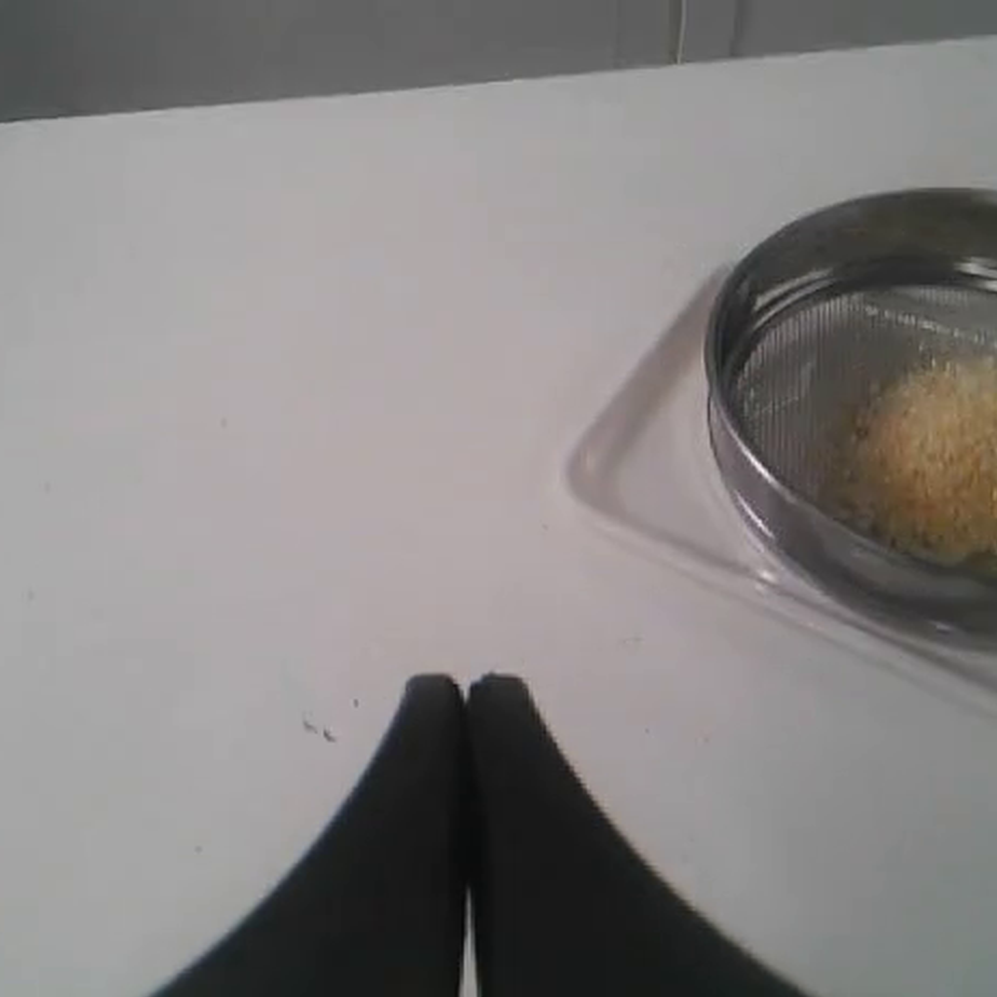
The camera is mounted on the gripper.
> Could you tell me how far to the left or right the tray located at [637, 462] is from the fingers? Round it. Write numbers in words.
Eight centimetres right.
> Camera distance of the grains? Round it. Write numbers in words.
Forty-one centimetres.
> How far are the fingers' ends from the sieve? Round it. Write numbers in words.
Forty centimetres.
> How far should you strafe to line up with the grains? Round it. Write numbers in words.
Twenty centimetres right.
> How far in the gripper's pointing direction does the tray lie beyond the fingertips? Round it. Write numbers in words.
Thirty-two centimetres.
